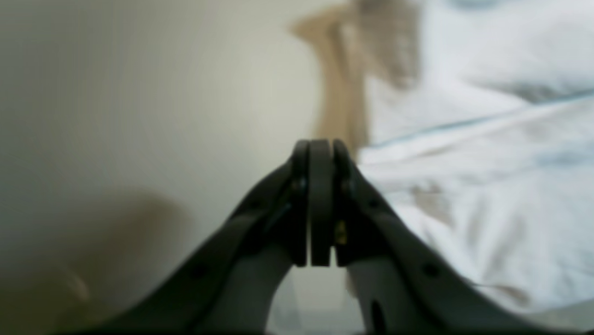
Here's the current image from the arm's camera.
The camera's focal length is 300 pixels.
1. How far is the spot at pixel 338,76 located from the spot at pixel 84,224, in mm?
234 mm.
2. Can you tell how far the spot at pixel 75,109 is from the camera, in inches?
9.7 in.
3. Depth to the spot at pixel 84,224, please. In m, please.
0.253 m.
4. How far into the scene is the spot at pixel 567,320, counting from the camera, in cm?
18.6 cm.
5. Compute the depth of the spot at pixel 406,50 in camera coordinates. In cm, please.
16.5 cm.
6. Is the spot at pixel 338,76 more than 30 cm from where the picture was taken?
No.
